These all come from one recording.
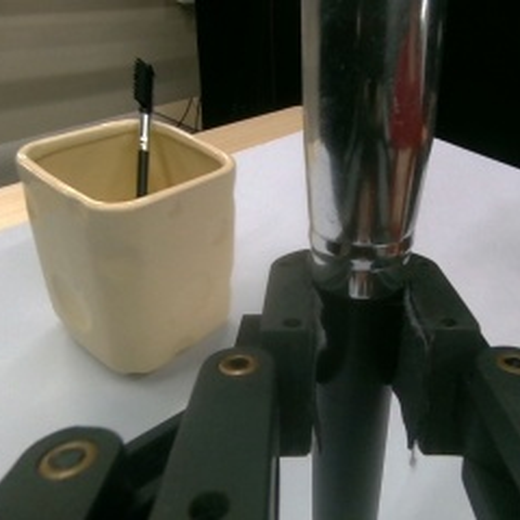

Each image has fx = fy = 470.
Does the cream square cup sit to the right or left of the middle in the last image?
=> left
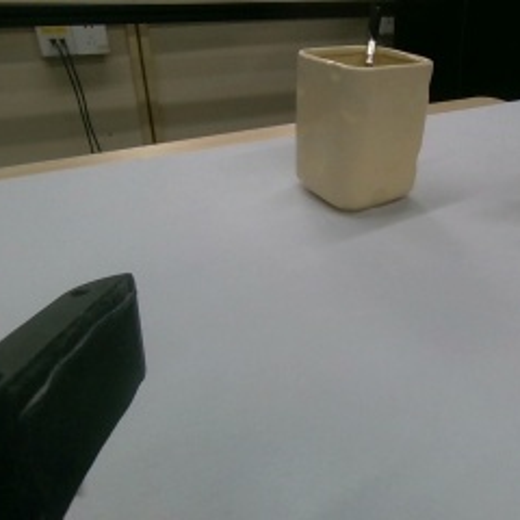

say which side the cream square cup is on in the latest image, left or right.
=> right
